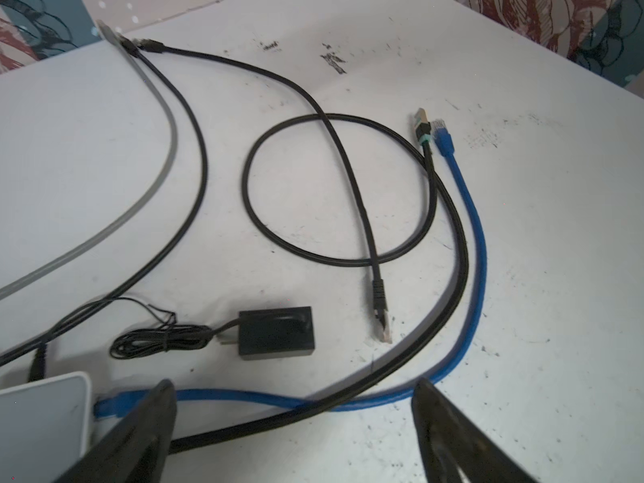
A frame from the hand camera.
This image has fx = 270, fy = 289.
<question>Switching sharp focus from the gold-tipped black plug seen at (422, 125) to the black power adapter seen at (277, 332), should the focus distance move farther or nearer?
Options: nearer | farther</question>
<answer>nearer</answer>
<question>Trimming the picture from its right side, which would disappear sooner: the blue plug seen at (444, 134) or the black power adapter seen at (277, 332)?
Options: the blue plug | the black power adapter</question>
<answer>the blue plug</answer>
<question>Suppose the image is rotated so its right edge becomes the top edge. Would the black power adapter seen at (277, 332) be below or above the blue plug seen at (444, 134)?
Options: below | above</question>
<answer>below</answer>
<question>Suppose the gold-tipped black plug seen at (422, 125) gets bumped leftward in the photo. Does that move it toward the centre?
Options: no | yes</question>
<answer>yes</answer>
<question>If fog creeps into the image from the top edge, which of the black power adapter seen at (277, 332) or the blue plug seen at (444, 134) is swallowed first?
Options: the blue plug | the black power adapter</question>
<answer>the blue plug</answer>
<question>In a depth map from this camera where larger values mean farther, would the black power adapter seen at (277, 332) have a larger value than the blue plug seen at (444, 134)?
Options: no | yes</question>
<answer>no</answer>
